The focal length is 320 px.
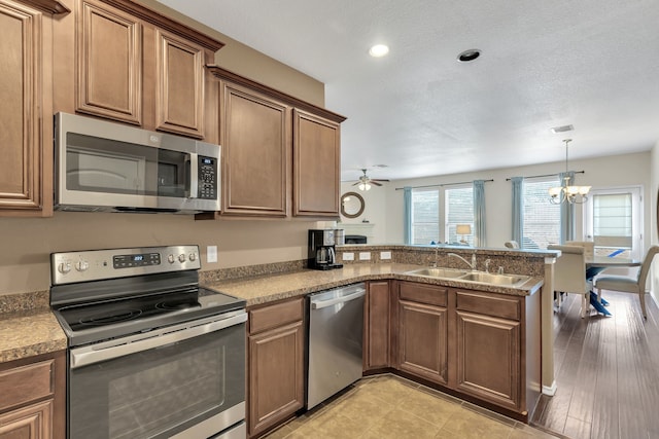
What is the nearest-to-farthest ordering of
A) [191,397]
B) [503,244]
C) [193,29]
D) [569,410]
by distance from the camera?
[191,397] → [193,29] → [569,410] → [503,244]

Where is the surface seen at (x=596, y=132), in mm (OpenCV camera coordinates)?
(3809, -1248, 4590)

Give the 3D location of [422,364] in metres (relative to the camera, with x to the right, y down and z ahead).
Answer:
(0.75, 1.16, 2.58)

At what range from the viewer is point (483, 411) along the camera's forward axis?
227 centimetres

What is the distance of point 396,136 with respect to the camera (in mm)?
4930

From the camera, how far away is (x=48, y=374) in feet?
3.92

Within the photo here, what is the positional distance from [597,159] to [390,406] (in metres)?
6.94

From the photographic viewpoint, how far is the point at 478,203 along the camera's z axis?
8078mm

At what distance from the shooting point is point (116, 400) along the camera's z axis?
1.33m

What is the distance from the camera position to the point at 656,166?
510cm

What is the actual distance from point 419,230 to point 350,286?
7391mm

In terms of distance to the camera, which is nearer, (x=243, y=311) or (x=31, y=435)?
(x=31, y=435)

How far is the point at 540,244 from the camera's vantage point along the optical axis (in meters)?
7.21

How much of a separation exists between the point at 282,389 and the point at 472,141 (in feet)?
15.3

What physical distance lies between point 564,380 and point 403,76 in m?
2.97

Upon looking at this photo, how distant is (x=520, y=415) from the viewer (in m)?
2.15

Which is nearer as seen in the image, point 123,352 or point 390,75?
point 123,352

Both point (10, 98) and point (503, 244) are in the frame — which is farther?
point (503, 244)

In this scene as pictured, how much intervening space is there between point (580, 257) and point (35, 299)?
5432 mm

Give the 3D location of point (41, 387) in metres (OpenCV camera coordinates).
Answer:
(-1.06, 0.62, 1.18)

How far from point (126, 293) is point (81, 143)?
0.81 meters

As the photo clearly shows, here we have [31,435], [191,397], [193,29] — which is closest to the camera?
[31,435]

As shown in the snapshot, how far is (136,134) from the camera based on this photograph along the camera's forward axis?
1650mm
